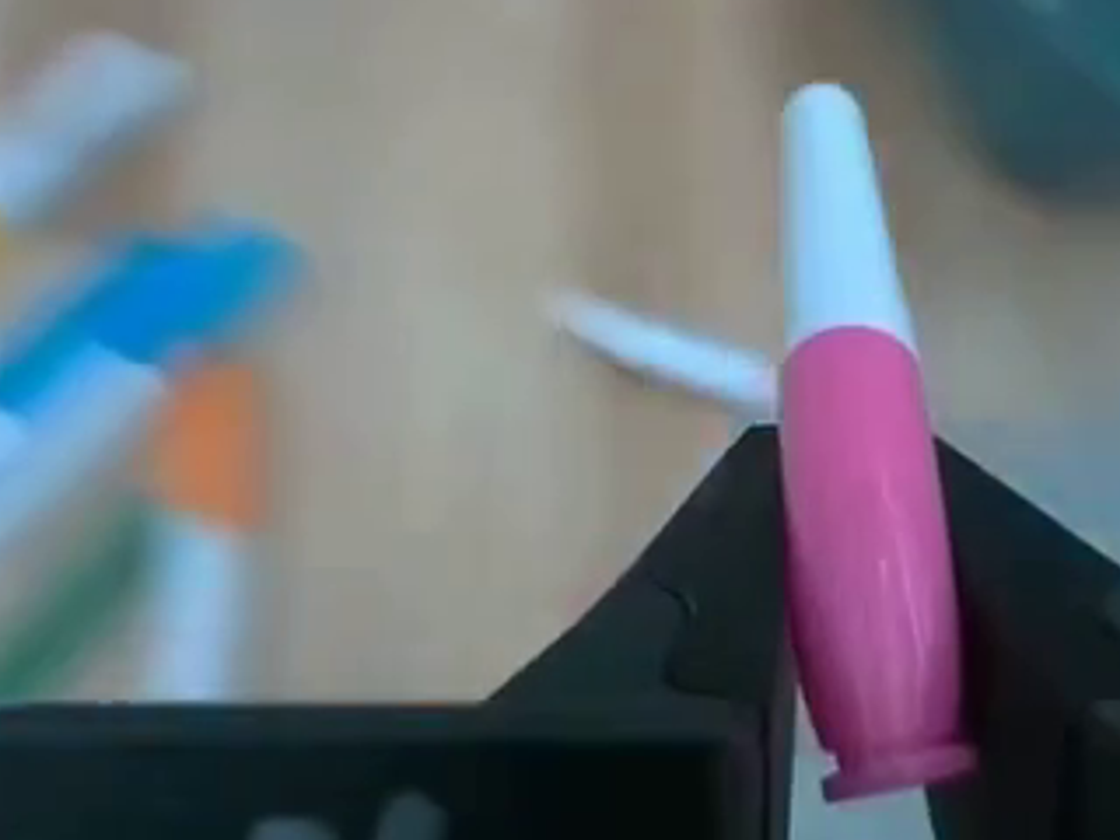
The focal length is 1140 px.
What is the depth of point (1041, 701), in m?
0.064
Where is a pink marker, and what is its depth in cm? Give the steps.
Position in the image: (862, 505)
Edge pixels: (780, 448), (930, 430)
Size in pixels = √((930 − 780)² + (448 − 430)²) = 151 px
Actual size ≈ 1.2 cm
Distance from the camera = focal length × actual size ÷ size in pixels = 1140 × 1.2 ÷ 151 = 9.1 cm
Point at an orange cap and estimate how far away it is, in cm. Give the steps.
Position in the image: (211, 421)
Edge pixels: (208, 365), (208, 519)
Size in pixels = 519 − 365 = 154 px
Actual size ≈ 3.2 cm
Distance from the camera = focal length × actual size ÷ size in pixels = 1140 × 3.2 ÷ 154 = 23.7 cm
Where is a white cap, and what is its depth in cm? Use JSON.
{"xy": [873, 302], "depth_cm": 10.1}
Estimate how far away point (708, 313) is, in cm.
26.7
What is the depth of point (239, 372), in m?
0.244
